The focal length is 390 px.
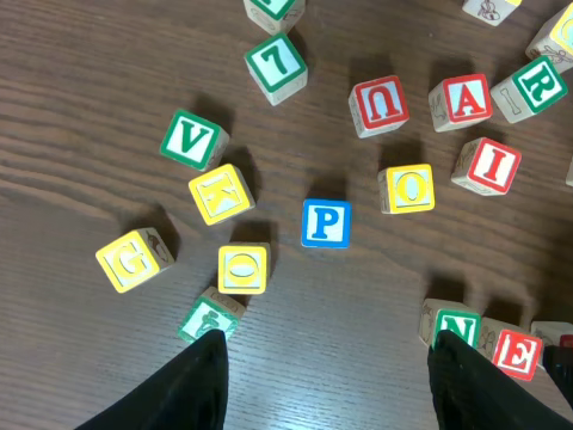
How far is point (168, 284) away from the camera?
0.280 m

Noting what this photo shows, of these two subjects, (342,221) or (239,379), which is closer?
(342,221)

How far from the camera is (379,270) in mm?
274

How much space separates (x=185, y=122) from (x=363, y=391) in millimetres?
221

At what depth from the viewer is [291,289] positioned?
0.276m

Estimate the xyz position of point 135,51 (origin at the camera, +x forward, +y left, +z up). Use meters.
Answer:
(0.278, 0.103, 0.112)

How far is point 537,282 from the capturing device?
269 mm

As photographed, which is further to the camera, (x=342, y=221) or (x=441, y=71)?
(x=441, y=71)

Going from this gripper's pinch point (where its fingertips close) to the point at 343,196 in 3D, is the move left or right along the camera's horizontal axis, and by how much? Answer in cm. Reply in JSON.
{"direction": "right", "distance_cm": 3.2}

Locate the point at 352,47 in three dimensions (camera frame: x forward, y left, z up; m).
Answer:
(0.272, -0.047, 0.119)

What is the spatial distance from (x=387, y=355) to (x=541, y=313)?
120 millimetres

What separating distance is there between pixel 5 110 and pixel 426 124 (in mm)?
291

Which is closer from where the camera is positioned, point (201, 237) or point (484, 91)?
point (484, 91)

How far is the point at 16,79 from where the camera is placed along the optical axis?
0.924ft

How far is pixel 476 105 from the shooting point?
0.786ft

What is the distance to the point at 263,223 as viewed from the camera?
276 mm

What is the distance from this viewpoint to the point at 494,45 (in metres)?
0.267

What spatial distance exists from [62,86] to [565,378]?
381 millimetres

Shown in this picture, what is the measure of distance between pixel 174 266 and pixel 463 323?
0.199m

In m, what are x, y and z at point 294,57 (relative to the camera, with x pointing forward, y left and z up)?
(0.243, -0.005, 0.098)

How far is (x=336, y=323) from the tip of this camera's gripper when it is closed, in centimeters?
18.8

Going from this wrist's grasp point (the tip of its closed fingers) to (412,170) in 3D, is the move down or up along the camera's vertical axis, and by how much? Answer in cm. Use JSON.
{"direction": "up", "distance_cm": 6.3}

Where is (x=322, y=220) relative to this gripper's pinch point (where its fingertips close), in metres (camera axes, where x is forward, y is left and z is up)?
(0.150, -0.015, 0.030)

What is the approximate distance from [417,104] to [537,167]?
101 millimetres

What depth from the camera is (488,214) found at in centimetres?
26.9
